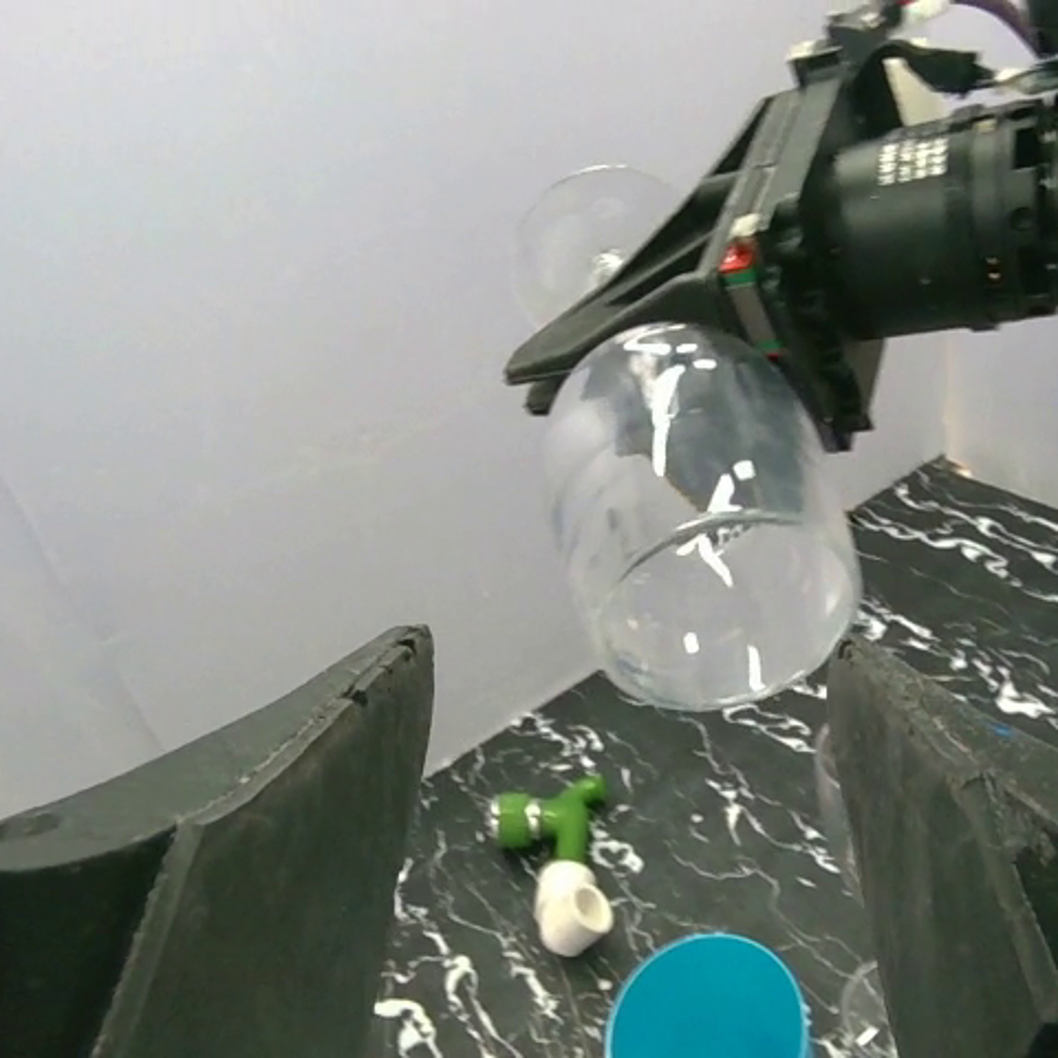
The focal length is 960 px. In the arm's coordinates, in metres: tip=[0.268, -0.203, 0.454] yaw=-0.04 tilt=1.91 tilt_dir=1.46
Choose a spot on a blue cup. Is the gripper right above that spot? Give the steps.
Blue cup: at (708, 1003)
Where the gripper would land: below the picture
Error right in the picture ~ -0.027 m
Error up in the picture ~ 0.138 m
Picture right, in the arm's axes = (cos(yaw), sin(yaw)) = (cos(-0.04), sin(-0.04)) = (0.999, -0.040)
Picture up, in the arm's axes = (-sin(yaw), cos(yaw)) = (0.040, 0.999)
Move = error right * picture right + error up * picture up = -0.027 * (0.999, -0.040) + 0.138 * (0.040, 0.999) = (-0.021, 0.139) m
Goal = tip + move = (0.268, -0.203) + (-0.021, 0.139) = (0.247, -0.064) m
Length of the move = sqrt((-0.021)**2 + 0.139**2) = 0.141 m
Lined up (within 0.02 m)? 0.141 >= 0.02, so no
